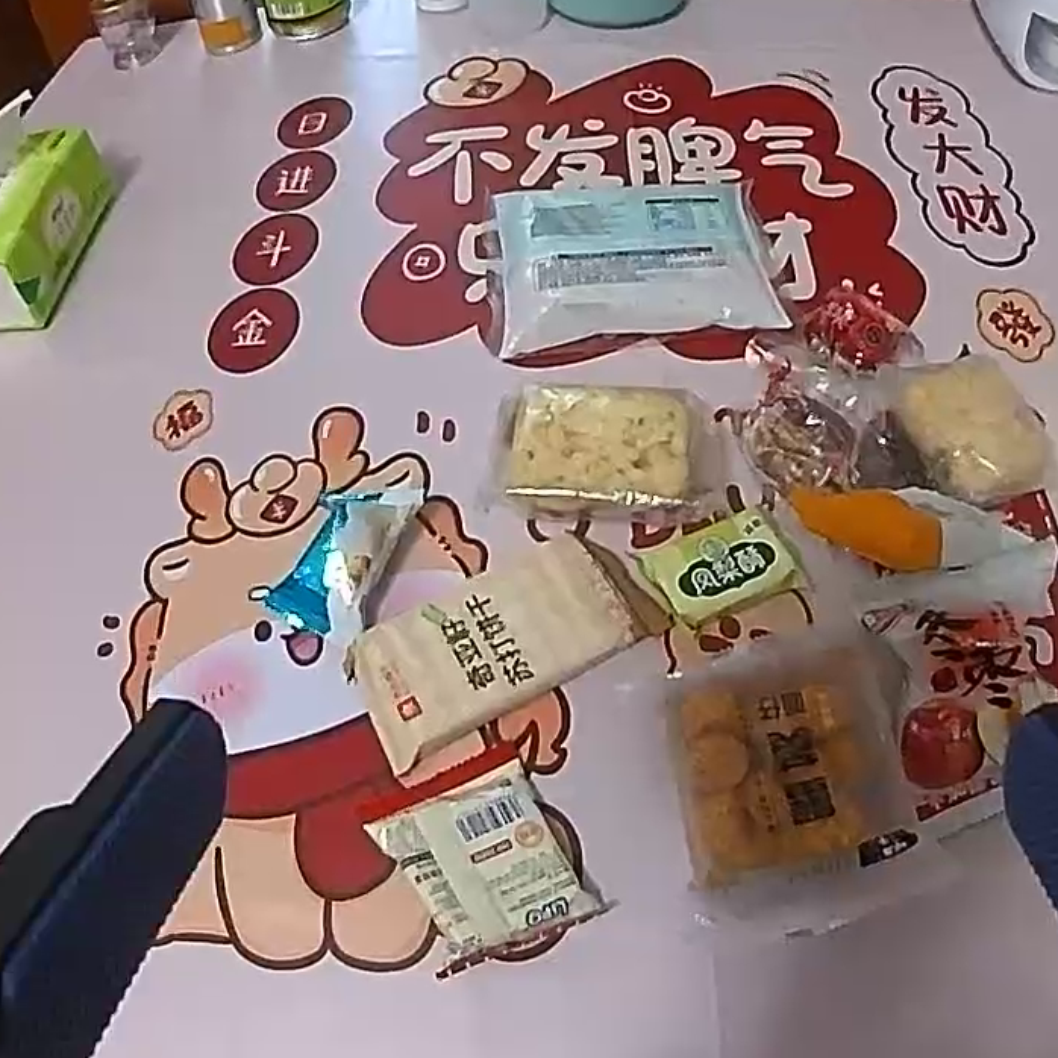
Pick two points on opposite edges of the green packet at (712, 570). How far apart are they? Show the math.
Actual size ≈ 6.1 cm
Endpoints: (658, 592), (786, 542)
Size in pixels = √((786 − 658)² + (592 − 542)²) = 137 px
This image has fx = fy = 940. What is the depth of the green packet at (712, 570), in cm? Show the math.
Depth = focal length × actual size ÷ size in pixels = 940 × 6.1 ÷ 137 = 41.9 cm
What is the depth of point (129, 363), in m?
0.491
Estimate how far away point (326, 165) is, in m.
0.588
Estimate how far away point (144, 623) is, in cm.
39.8
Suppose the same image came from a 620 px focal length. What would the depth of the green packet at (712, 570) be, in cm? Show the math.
Depth = focal length × actual size ÷ size in pixels = 620 × 6.1 ÷ 137 = 27.6 cm
